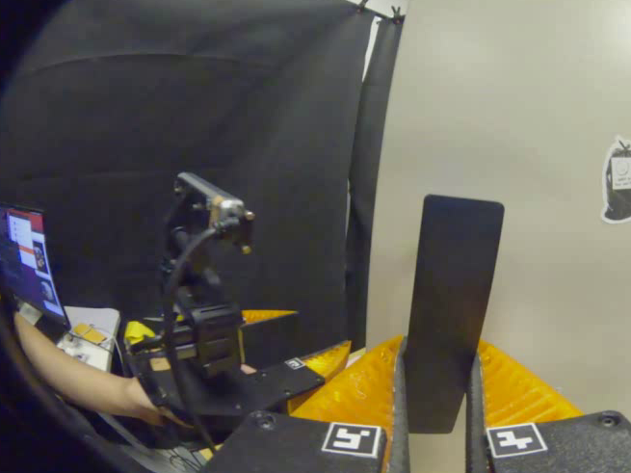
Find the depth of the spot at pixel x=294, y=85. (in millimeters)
Roughly 874 mm.
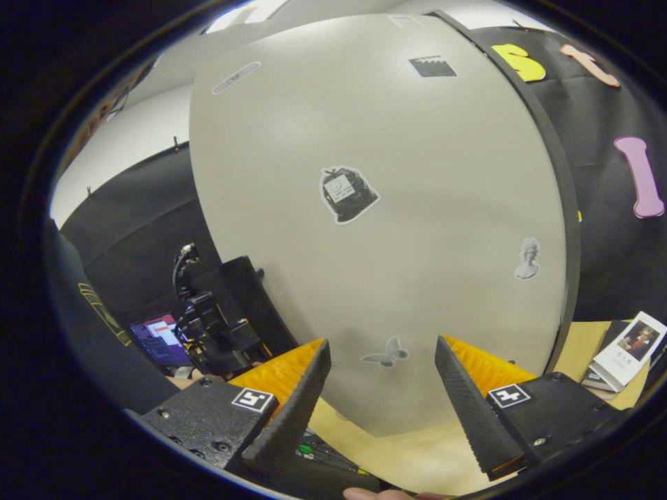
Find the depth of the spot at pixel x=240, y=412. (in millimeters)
Roughly 58 mm.
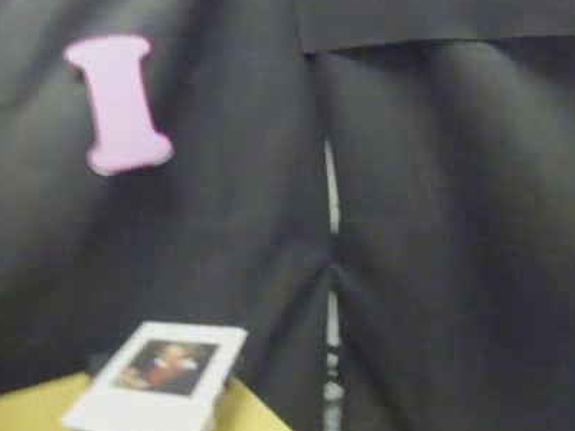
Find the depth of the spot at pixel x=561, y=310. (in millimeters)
Roughly 782 mm.
